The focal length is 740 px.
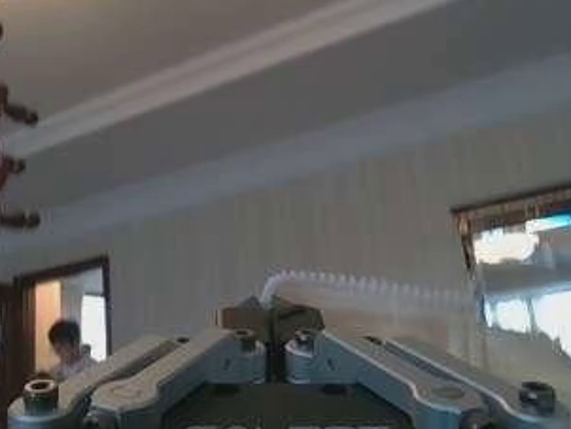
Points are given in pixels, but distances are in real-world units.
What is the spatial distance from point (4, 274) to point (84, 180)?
127.6 cm

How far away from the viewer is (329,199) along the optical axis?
419.4cm

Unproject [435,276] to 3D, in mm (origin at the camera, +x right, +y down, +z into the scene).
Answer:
(745, 307, 3813)

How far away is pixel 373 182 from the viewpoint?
406.9 centimetres

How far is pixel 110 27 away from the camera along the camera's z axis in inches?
120.92

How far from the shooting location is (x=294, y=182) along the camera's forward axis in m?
4.325

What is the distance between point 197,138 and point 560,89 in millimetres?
1891

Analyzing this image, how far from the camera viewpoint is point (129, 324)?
4.781 meters

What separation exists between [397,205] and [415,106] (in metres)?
0.532

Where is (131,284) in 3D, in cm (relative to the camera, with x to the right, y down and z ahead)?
(-101.3, 45.7, 485.1)

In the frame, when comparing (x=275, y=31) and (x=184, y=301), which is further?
(x=184, y=301)

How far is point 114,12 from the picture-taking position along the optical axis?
9.689 ft

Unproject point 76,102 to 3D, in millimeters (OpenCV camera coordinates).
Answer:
(-1096, -584, 3784)

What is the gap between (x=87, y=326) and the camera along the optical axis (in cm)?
499.1

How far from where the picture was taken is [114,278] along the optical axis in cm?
493.0

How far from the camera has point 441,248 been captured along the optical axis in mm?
3836

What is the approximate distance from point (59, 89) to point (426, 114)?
1908 millimetres

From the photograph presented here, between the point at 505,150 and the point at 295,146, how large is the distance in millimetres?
1179

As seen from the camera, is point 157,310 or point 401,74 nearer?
point 401,74

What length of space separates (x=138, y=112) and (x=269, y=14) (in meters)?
0.911
